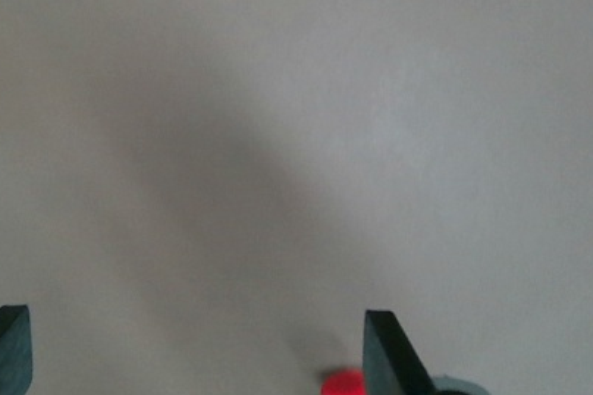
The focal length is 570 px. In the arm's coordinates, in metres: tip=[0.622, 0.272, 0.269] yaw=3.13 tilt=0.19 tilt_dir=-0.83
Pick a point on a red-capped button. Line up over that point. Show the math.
Red-capped button: at (345, 394)
Going straight down, the gripper lands at: (269, 202)
Offset right in the image ≈ 0.055 m
Offset up in the image ≈ -0.130 m
Image right, in the arm's axes = (cos(yaw), sin(yaw)) = (cos(3.13), sin(3.13)) = (-1.000, 0.012)
Image up, in the arm's axes = (-sin(yaw), cos(yaw)) = (-0.012, -1.000)
Move = offset right × image right + offset up × image up = 0.055 × (-1.000, 0.012) + (-0.130) × (-0.012, -1.000) = (-0.053, 0.131) m
New position = tip + move = (0.622, 0.272) + (-0.053, 0.131) = (0.569, 0.403) m
Length of the move = √((-0.053)² + 0.131²) = 0.141 m
Already lined up (within 0.02 m)? 0.141 ≥ 0.02, so no
